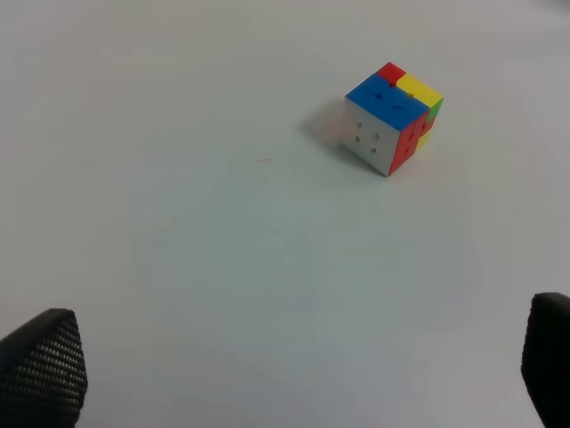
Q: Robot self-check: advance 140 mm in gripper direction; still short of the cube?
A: yep
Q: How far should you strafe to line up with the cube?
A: right: 78 mm
